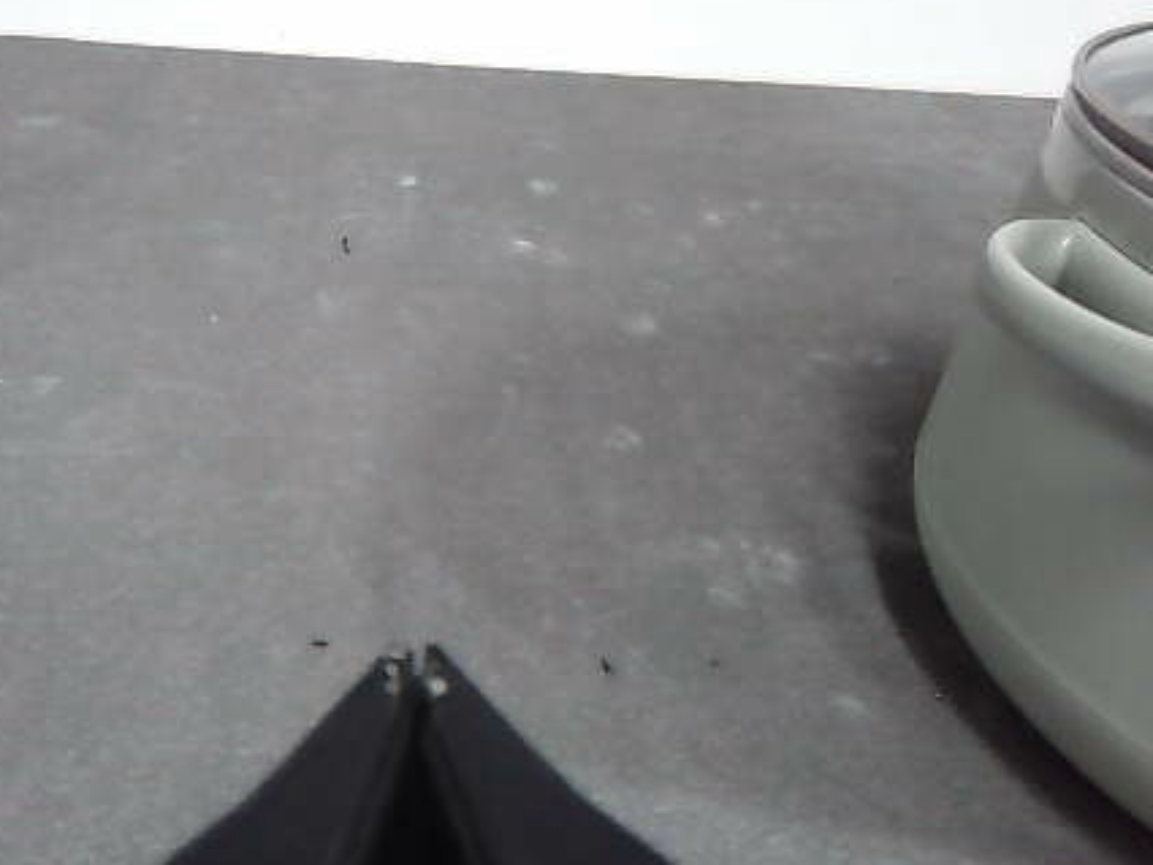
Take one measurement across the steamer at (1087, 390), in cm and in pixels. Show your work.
Physical size ≈ 17.3 cm
Edges: (1087, 42), (1087, 776)
Apparent size = 776 - 42 = 734 px
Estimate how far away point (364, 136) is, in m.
0.624
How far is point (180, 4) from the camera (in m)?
0.723
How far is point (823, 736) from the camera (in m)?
0.291
